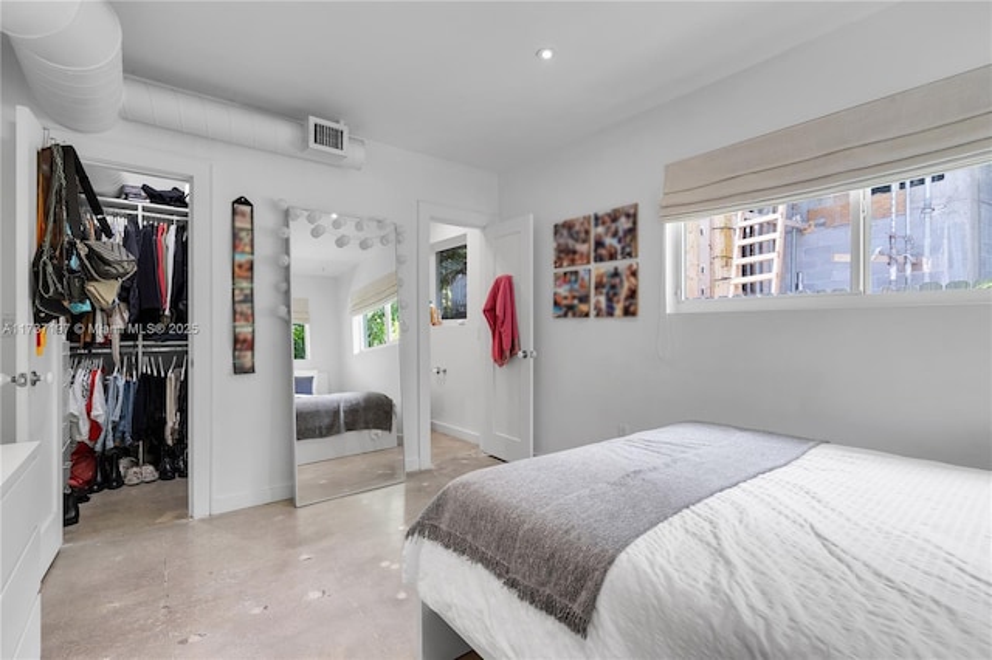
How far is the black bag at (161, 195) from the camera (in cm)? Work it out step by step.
Edge pixels: (142, 191), (187, 196)
Real span: about 35.3 cm
Span in pixels = sqrt((187 - 142)^2 + (196 - 191)^2) = 45 px
Focal length: about 460 px
Distance from the camera = focal length * real span / span in pixels = 460 * 35.3 / 45 = 360.8 cm
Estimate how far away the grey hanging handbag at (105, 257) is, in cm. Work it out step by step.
Edge pixels: (79, 259), (136, 260)
Real span: about 28.6 cm
Span in pixels = sqrt((136 - 79)^2 + (260 - 259)^2) = 57 px
Distance from the camera = focal length * real span / span in pixels = 460 * 28.6 / 57 = 230.8 cm
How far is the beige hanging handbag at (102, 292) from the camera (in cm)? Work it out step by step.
Edge pixels: (83, 286), (120, 286)
Real span: about 19.0 cm
Span in pixels = 120 - 83 = 37 px
Distance from the camera = focal length * real span / span in pixels = 460 * 19.0 / 37 = 236.2 cm
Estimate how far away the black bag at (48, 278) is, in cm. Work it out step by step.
Edge pixels: (42, 245), (52, 321)
Real span: about 34.6 cm
Span in pixels = sqrt((52 - 42)^2 + (321 - 245)^2) = 77 px
Distance from the camera = focal length * real span / span in pixels = 460 * 34.6 / 77 = 206.7 cm
